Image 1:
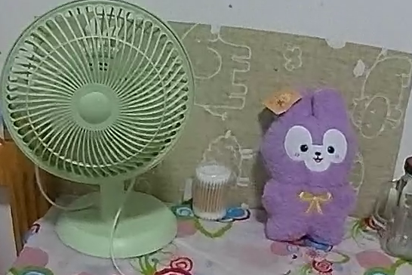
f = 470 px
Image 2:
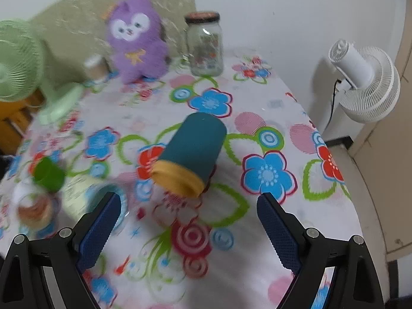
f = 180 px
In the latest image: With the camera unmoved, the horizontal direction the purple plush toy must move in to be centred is right.
